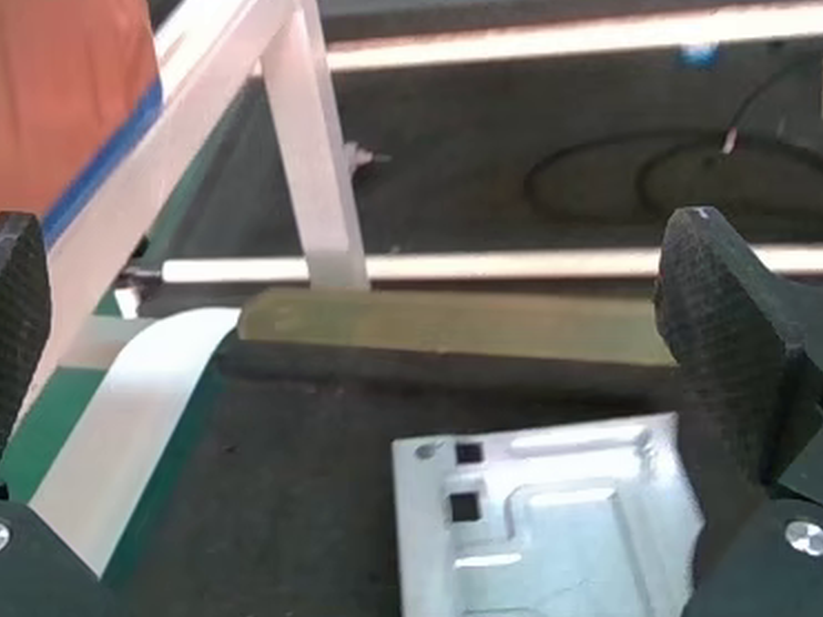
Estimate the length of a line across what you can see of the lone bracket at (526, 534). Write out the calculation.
True span ≈ 11.8 cm
Endpoints: (398, 542), (702, 524)
Apparent span = √((702 - 398)² + (542 - 524)²) = 305 px
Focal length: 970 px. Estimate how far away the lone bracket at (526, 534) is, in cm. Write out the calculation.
Distance from the camera = focal length × true span / apparent span = 970 × 11.8 / 305 = 37.5 cm
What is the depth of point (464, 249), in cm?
119.2
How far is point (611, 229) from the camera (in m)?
1.167
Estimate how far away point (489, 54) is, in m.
0.929
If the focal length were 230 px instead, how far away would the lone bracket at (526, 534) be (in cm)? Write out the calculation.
Distance from the camera = focal length × true span / apparent span = 230 × 11.8 / 305 = 8.9 cm
